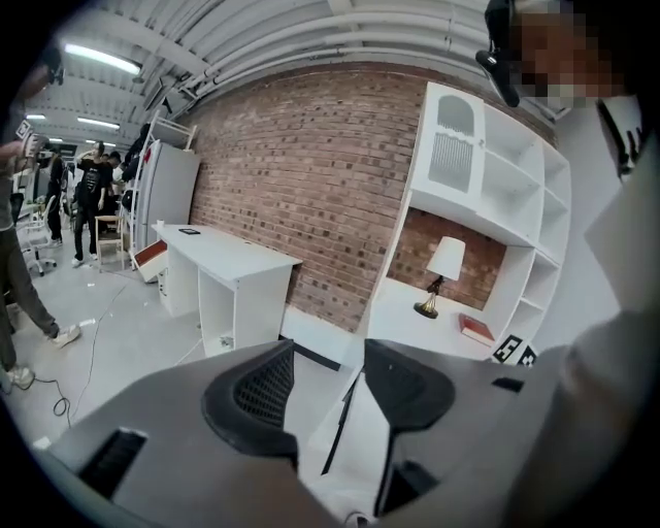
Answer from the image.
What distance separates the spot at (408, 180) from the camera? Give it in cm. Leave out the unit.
64
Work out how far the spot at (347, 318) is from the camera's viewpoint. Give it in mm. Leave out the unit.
1062
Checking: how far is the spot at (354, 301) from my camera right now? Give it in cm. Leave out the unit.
103
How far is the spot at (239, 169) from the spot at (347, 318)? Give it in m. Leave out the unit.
1.58
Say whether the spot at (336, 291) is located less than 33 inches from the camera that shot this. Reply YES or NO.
NO
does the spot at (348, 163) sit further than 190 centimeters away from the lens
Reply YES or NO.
NO
